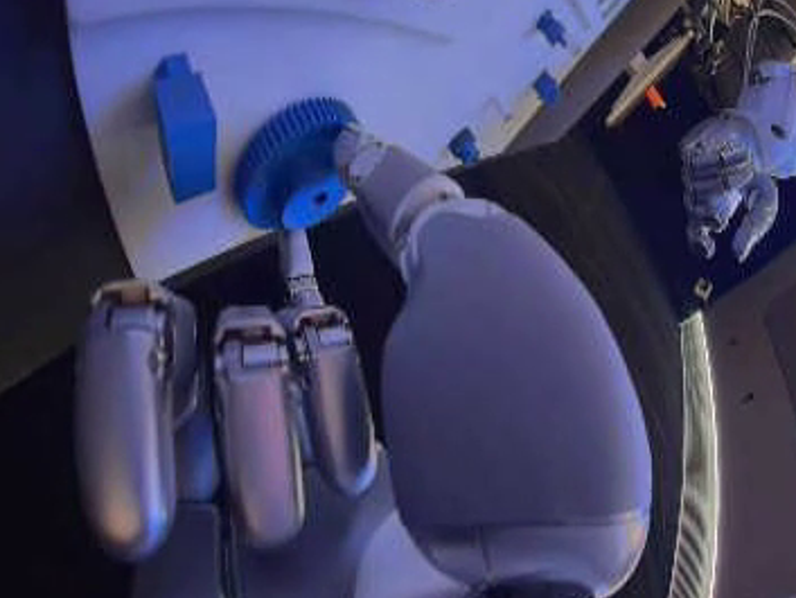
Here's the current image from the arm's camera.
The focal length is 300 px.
[request] After turning this image 90 degrees to the right, is the small blue block at pixel (186, 127) in the bottom or top half?
a. bottom
b. top
[reply] b
[request] Towing the small blue block at pixel (186, 127) and the blue gear away from the lens together, is the small blue block at pixel (186, 127) the trailing one?
a. no
b. yes
[reply] b
[request] Moving the small blue block at pixel (186, 127) away from the photo's centre by pushing: which side is the pusher on, left or right?
a. left
b. right
[reply] b
